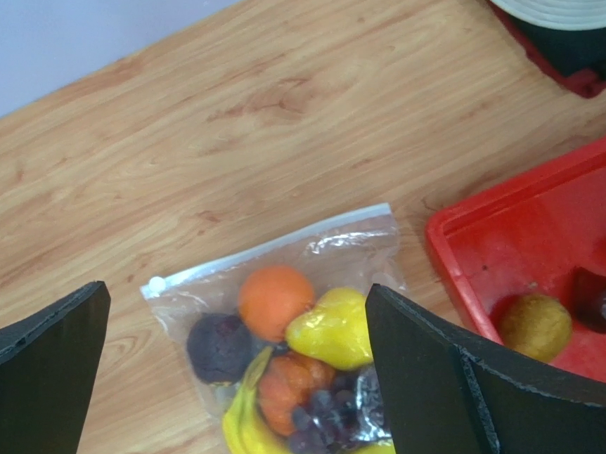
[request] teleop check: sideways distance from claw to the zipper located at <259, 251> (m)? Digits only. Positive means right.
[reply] 0.020
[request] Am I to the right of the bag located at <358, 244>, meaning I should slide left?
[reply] no
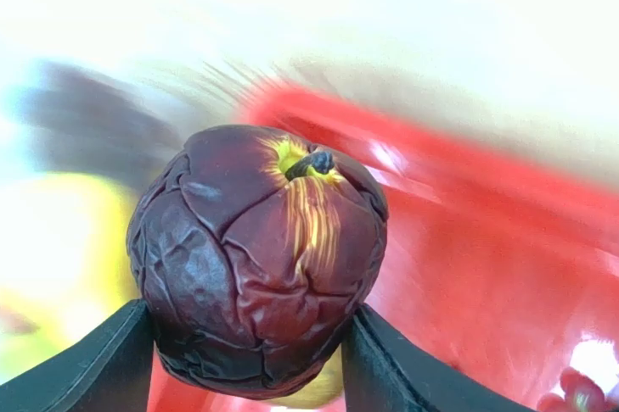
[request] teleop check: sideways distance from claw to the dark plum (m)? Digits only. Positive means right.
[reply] 0.003
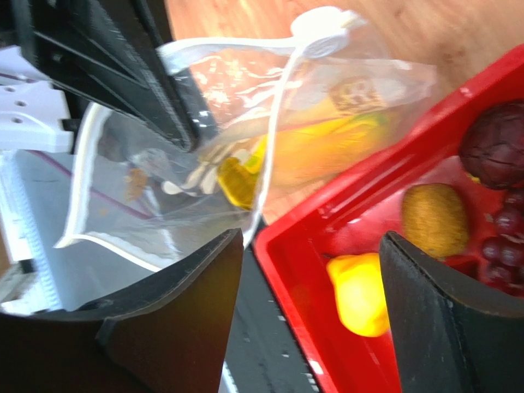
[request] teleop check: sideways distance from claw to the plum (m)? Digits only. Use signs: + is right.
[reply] 0.144
